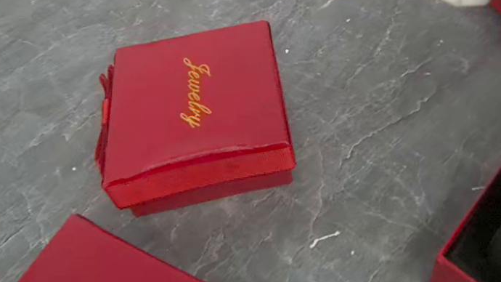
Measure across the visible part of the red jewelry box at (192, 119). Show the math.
Actual span ≈ 8.7 cm
Opposite edges: (100, 137), (283, 102)
Apparent span = sqrt((283 - 100)^2 + (137 - 102)^2) = 186 px
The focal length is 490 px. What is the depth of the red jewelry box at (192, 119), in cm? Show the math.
Distance = focal length * actual span / apparent span = 490 * 8.7 / 186 = 22.9 cm
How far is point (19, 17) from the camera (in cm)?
34.5
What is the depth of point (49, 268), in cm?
19.4
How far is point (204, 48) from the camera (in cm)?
26.2
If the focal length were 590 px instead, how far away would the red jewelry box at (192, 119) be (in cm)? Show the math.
Distance = focal length * actual span / apparent span = 590 * 8.7 / 186 = 27.6 cm
